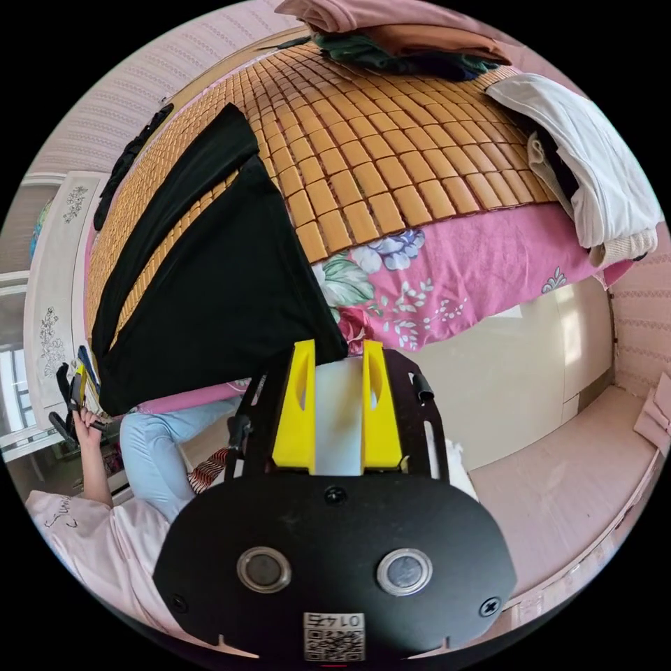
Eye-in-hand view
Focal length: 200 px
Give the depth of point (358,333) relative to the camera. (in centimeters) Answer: The estimated depth of point (358,333) from the camera is 15 cm.
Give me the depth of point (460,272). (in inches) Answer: The distance from the camera to point (460,272) is 5 in.
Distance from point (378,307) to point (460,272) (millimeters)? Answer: The distance of point (460,272) from point (378,307) is about 68 mm.
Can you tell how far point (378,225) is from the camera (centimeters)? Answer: In camera coordinates, point (378,225) has a depth of 13 cm.
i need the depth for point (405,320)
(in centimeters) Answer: From the lens, point (405,320) is about 15 cm away.
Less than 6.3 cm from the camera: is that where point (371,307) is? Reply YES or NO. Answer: NO.
